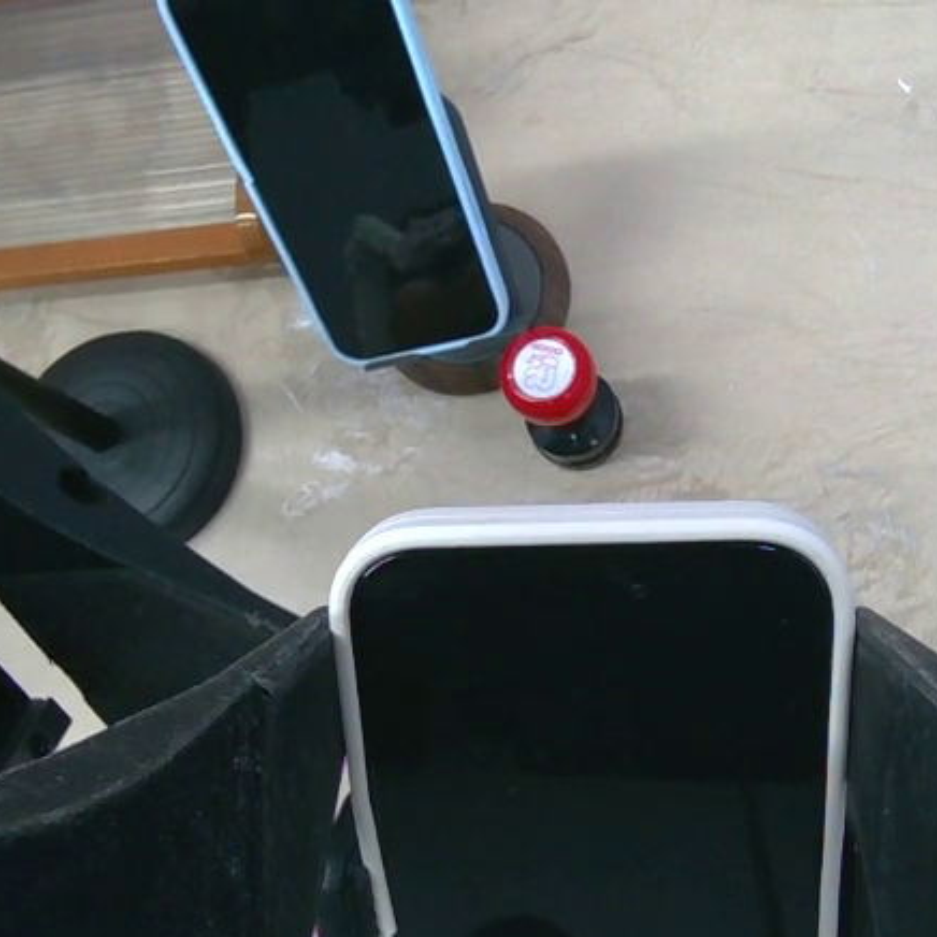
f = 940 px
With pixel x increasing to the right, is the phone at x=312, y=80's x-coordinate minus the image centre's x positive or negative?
Negative
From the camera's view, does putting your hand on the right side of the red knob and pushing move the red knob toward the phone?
Yes
